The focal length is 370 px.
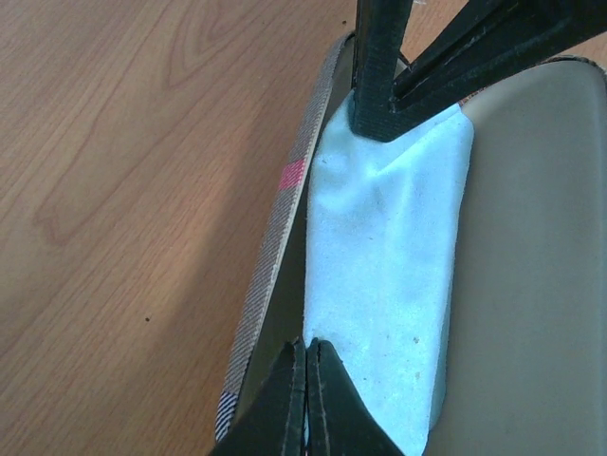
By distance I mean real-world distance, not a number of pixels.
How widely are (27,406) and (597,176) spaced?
209mm

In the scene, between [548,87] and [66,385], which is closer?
[548,87]

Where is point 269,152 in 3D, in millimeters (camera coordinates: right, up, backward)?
(-14, 35, -171)

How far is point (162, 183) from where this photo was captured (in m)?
0.169

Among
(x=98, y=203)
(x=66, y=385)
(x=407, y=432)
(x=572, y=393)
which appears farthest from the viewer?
(x=98, y=203)

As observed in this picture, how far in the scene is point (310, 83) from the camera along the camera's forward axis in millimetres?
183

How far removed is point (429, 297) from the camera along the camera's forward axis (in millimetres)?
130

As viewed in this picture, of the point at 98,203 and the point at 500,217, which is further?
the point at 98,203

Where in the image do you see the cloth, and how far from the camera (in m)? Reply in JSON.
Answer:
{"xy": [389, 275], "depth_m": 0.129}

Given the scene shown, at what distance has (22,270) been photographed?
16.0 cm

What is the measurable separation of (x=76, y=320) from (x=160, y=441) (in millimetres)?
60

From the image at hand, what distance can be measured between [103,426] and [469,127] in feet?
0.598

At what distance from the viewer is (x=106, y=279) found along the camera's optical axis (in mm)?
156

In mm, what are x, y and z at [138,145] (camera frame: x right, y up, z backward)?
(-77, 40, -177)

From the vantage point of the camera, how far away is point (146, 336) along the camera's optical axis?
147 mm

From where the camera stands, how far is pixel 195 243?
6.23 inches

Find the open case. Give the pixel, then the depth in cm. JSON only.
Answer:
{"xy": [275, 237], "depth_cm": 10.5}

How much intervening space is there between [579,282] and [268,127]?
0.439 ft

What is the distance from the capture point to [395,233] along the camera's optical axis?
135 mm
